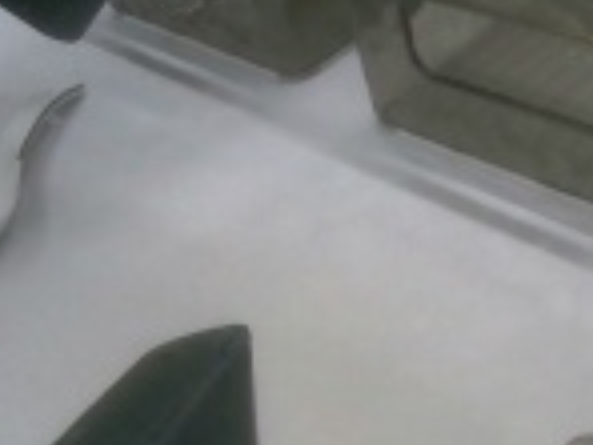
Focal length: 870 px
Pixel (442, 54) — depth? 28.7 centimeters
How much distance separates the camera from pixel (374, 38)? 31.1 centimeters
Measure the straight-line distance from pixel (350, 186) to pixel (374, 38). 5.2 centimeters
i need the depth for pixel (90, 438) 7.9 centimeters
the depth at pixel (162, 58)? 42.8 centimeters
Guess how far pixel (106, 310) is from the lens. 30.0 centimeters
